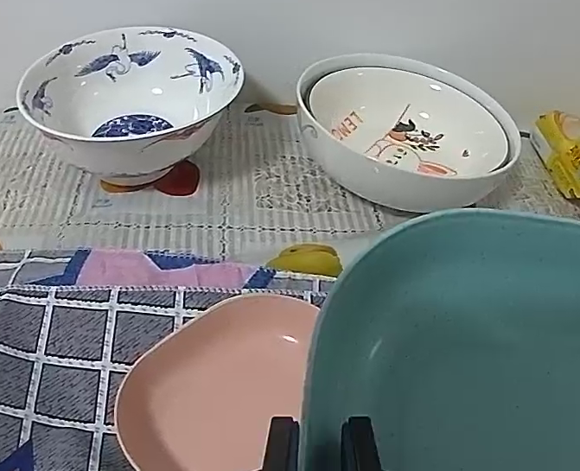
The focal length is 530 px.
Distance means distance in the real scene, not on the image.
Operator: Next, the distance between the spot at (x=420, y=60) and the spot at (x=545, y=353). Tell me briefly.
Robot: It comes to 442 millimetres.
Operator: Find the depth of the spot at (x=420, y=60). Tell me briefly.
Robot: 522 millimetres.
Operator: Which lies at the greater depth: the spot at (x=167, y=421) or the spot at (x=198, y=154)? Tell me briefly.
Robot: My answer is the spot at (x=198, y=154).
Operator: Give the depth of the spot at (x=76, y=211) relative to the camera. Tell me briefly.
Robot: Depth: 398 millimetres.
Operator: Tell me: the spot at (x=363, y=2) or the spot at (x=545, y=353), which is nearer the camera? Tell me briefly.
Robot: The spot at (x=545, y=353), by the look of it.
